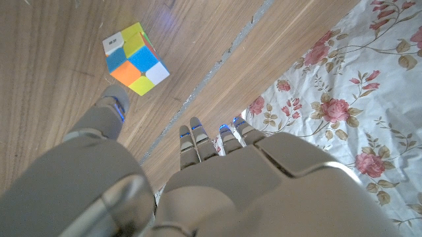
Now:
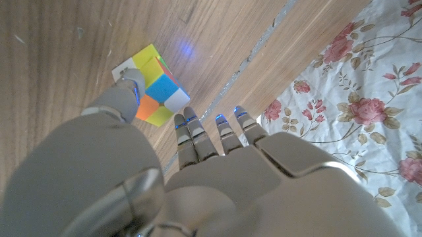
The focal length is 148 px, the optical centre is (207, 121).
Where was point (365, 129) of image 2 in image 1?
[332, 126]
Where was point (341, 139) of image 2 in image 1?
[312, 134]
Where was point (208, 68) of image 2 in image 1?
[191, 53]
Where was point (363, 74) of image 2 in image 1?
[334, 77]
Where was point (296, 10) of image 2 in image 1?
[273, 11]
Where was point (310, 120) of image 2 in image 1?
[288, 116]
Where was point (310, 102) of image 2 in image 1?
[289, 100]
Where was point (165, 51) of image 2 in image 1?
[151, 30]
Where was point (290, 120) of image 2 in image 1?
[271, 115]
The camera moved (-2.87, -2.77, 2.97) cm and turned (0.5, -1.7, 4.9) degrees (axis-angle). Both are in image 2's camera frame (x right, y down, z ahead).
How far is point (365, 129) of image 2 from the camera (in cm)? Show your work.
Same point in image 1: (332, 126)
Lens distortion: small
With the camera's turn undone = (332, 126) rotated by (-0.5, 1.7, -4.9) degrees = (340, 116)
Parallax in x = 340 − 365 = -25 px
Pixels from centre = 340 − 207 = 133 px
Depth = (focal length × move right − pixels from centre × move ahead) ÷ parallax = (148 × (-2.87) − 133 × 2.97) ÷ (-25) = (-424.76 − 395.01) ÷ (-25) = -819.77 ÷ (-25) = 32.8 cm
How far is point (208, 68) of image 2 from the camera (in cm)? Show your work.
Same point in image 1: (191, 53)
Lens distortion: small, but non-square pixels can throw off triangulation
Depth ≈ 21.7 cm
